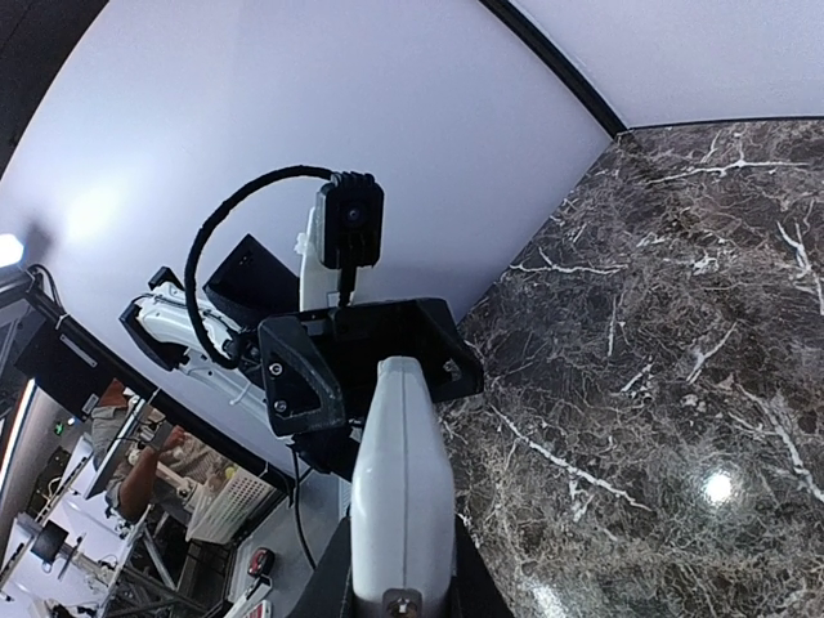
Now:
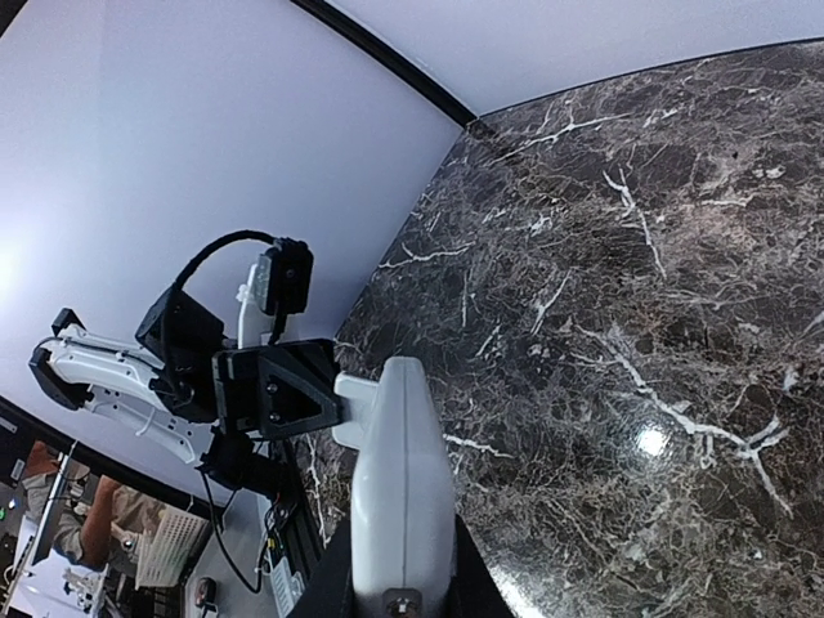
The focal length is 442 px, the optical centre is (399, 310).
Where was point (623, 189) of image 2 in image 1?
[799, 247]
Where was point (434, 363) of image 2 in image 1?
[570, 388]
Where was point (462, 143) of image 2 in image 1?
[613, 154]
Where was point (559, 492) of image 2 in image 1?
[695, 558]
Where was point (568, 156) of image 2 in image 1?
[738, 195]
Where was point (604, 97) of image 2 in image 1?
[778, 138]
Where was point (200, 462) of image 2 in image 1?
[291, 441]
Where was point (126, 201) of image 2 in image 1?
[254, 155]
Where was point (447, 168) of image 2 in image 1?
[594, 177]
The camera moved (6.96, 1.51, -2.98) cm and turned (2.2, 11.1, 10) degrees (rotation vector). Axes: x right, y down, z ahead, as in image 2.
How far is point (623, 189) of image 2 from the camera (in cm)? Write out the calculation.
Match in image 1: (799, 247)
Lens distortion: too large to triangulate
Depth by eye ~ 37.9 cm
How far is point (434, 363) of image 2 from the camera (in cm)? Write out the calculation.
Match in image 1: (570, 388)
Lens distortion: too large to triangulate
Depth by eye ~ 50.6 cm
